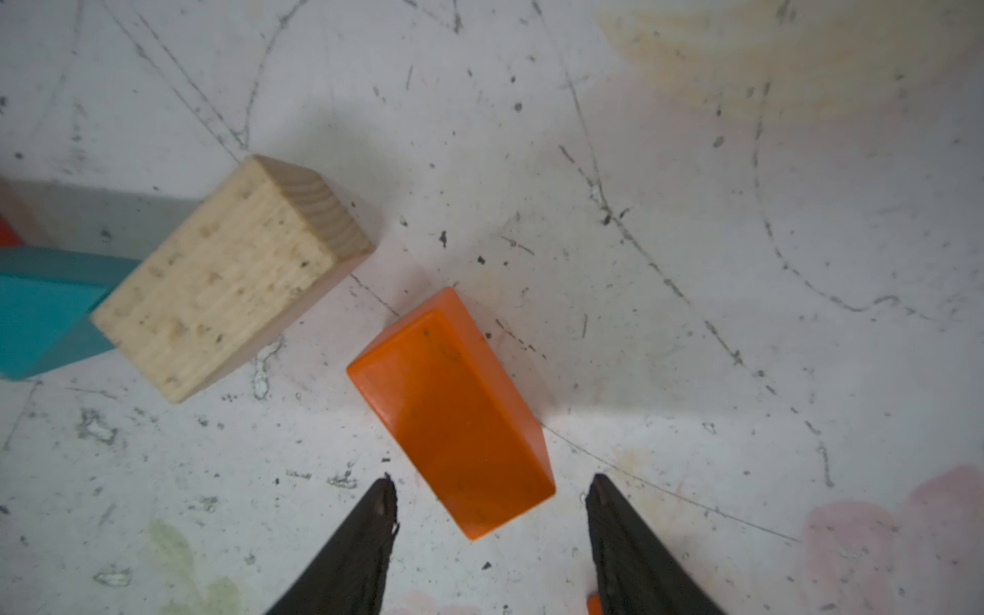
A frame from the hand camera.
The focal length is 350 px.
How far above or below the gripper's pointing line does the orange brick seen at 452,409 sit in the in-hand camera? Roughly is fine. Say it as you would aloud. up: one inch
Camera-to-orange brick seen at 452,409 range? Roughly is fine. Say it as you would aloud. four inches
